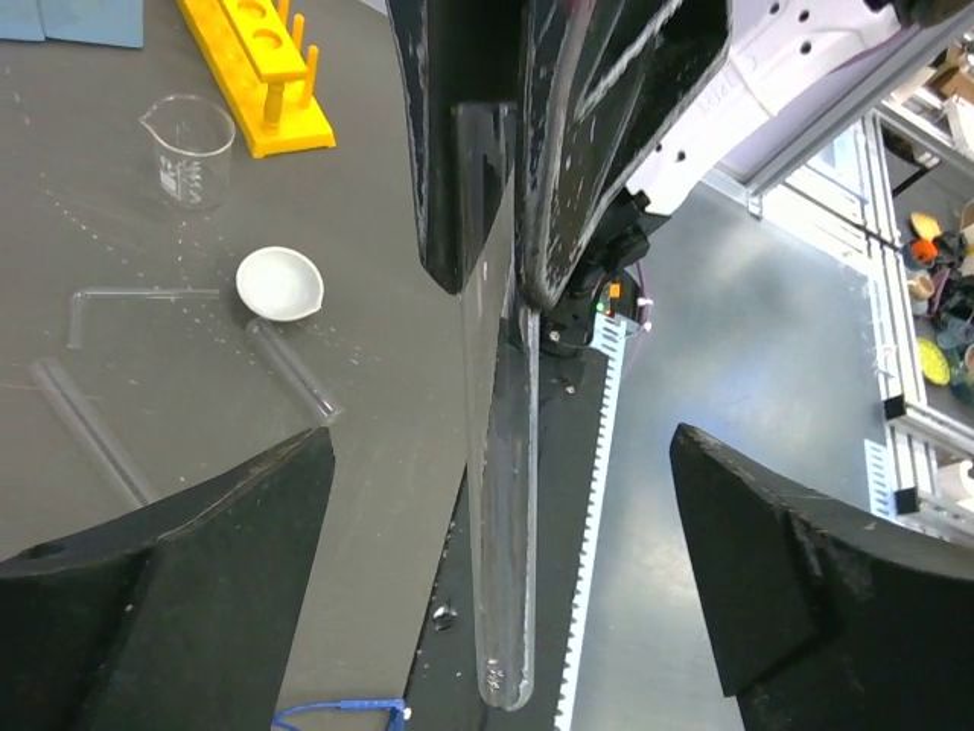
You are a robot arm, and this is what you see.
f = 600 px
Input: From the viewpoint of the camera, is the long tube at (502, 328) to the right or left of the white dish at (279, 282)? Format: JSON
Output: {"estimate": "right"}
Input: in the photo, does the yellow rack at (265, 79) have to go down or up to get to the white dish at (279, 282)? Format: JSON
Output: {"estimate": "down"}
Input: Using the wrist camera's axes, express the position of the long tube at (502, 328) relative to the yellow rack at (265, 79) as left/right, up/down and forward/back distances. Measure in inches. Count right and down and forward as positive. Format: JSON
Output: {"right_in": 7.1, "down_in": 8.5, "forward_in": -13.0}
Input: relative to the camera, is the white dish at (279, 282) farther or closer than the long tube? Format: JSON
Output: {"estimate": "farther"}
